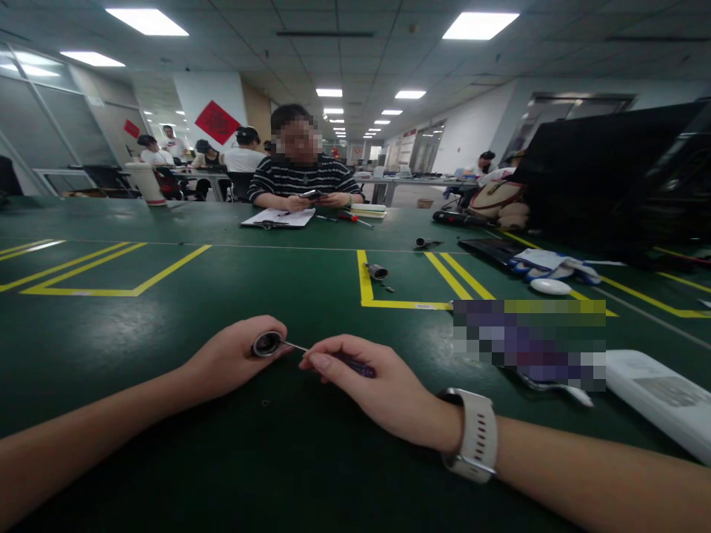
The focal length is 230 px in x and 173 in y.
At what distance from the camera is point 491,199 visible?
0.914 meters

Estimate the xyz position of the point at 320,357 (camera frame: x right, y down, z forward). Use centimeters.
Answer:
(-3.1, 10.4, 19.6)

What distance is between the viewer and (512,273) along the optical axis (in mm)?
529

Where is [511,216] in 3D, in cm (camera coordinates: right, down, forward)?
(51.5, -22.4, 82.8)

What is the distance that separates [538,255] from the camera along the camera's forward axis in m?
0.551

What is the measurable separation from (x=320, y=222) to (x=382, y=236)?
238 millimetres

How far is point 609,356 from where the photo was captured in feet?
0.943

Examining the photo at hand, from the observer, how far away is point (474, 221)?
85.2cm

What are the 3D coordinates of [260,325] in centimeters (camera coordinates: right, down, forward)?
(-9.9, 8.1, 23.0)

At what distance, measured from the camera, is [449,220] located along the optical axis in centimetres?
88.1

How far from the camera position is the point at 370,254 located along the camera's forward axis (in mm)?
610

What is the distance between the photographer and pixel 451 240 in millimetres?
719

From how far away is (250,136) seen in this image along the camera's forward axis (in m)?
2.088
